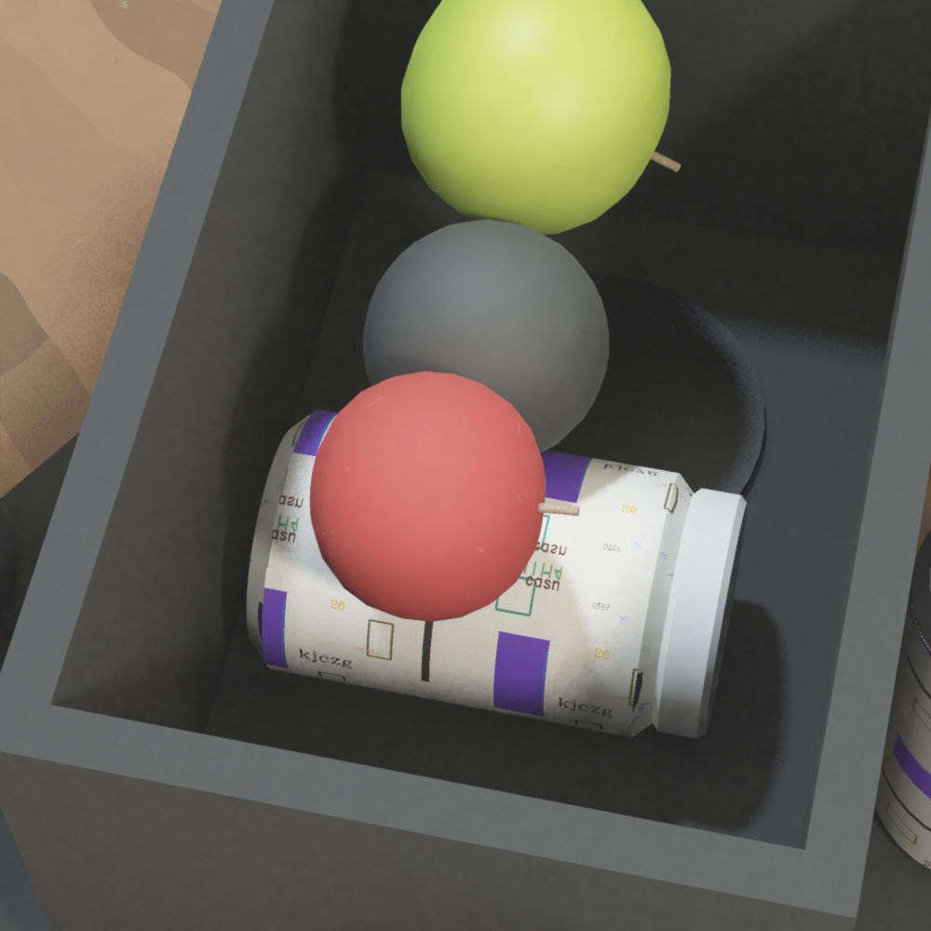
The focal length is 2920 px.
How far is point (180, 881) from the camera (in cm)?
70.6
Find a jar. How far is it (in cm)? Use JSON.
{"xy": [554, 638], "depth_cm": 78.5}
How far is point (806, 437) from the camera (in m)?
0.89
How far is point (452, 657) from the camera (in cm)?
79.4
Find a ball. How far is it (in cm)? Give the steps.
Pixel: (494, 321)
Opposite edges: (381, 280), (606, 368)
Size in pixels = √((606 - 381)² + (368 - 280)²) = 242 px
Actual size ≈ 6.4 cm
Depth = focal length × actual size / size in pixels = 2920 × 6.4 / 242 = 77.2 cm
